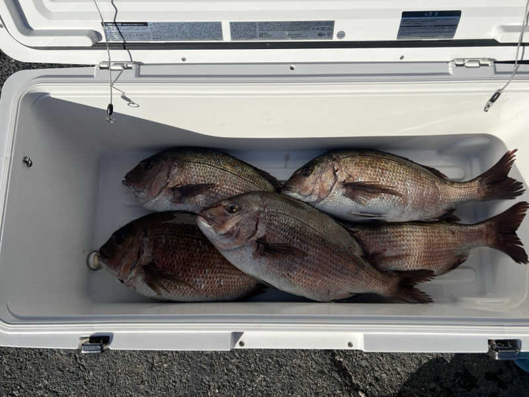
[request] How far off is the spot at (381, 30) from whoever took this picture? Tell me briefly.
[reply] About 77.8 centimeters from the camera.
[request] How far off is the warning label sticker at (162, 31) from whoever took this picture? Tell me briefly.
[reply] About 78.0 centimeters from the camera.
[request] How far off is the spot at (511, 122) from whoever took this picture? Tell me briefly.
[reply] About 88.6 centimeters from the camera.
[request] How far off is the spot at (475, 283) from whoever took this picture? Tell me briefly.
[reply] About 93.3 centimeters from the camera.
